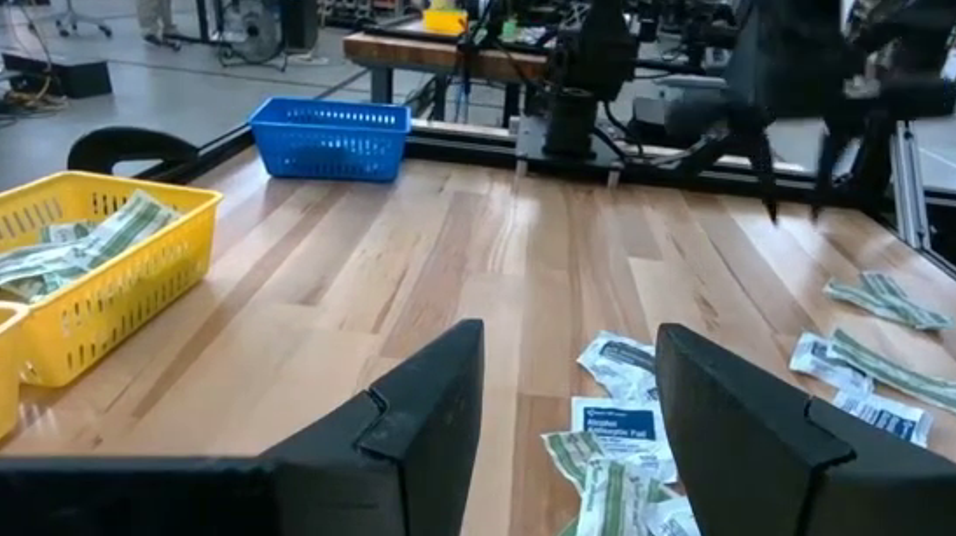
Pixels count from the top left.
From the image, the width of the blue bin at x=324, y=138 is estimated at 14.2 cm.
